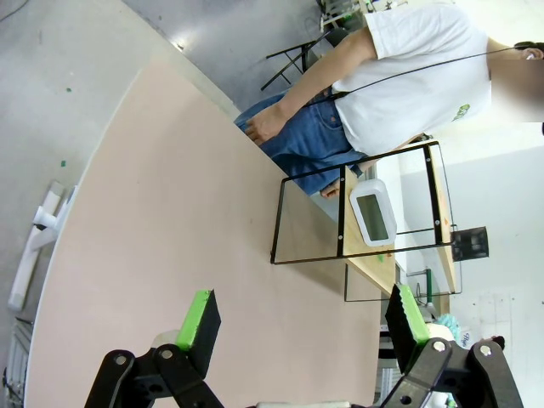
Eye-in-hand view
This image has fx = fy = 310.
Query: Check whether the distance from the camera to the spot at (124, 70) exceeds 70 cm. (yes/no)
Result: Yes.
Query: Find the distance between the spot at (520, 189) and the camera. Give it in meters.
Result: Maybe 2.220 m.
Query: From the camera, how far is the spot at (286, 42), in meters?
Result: Around 3.081 m.
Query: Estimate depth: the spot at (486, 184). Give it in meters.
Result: It's roughly 2.381 m from the lens.
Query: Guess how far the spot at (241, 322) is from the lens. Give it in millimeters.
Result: Looks like 524 mm.
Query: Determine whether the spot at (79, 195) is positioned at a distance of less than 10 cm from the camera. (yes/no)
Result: No.
